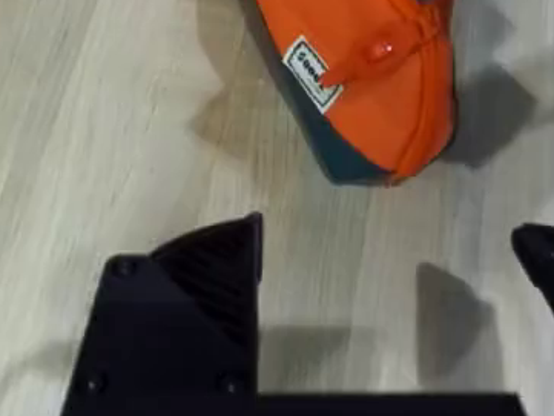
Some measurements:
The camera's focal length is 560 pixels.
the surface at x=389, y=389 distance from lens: 28.9 cm
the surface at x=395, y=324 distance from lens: 29.9 cm
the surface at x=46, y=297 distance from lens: 28.5 cm
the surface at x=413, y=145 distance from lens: 27.3 cm
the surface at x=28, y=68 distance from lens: 32.0 cm
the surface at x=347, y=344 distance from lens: 29.3 cm
